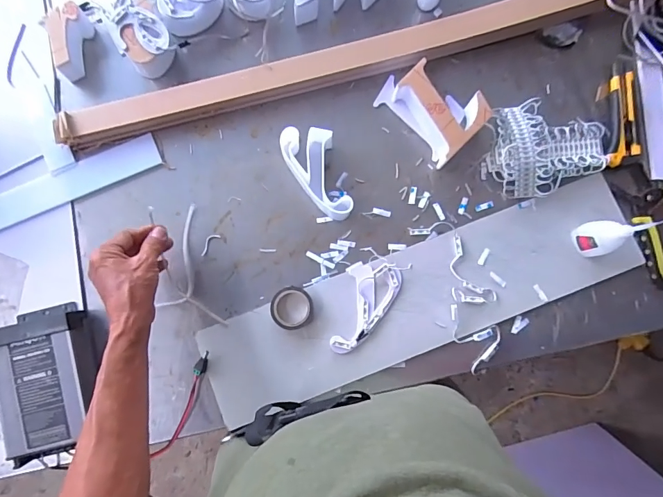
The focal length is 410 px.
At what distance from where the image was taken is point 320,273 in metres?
0.56

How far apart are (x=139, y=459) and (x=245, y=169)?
1.267ft

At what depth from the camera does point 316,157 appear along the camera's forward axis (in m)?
0.56

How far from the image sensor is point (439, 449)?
301 mm

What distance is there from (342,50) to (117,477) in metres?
0.58

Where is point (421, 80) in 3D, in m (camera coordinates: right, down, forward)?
(0.119, -0.225, 0.568)

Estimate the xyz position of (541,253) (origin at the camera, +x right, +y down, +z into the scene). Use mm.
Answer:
(286, 7, 581)

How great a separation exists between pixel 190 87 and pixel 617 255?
627mm

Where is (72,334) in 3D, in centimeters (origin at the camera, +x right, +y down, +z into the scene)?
(-33.1, 11.0, 49.1)

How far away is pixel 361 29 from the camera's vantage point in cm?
63.5

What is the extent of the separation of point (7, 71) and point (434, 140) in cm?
64.3

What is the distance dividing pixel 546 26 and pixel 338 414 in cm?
62.2

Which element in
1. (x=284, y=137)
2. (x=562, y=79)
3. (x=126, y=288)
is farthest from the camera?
(x=562, y=79)

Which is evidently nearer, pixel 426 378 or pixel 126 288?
pixel 126 288

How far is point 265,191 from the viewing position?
582 mm

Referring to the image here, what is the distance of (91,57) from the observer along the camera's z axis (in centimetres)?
61.5

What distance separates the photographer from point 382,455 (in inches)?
11.65

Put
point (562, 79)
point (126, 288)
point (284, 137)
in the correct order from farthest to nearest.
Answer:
point (562, 79) → point (284, 137) → point (126, 288)

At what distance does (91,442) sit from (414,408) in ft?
0.95

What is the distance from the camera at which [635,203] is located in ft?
1.95

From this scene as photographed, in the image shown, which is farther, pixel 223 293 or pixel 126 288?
pixel 223 293

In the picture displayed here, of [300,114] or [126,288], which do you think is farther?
[300,114]

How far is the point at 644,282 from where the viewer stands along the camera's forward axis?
1.924 ft
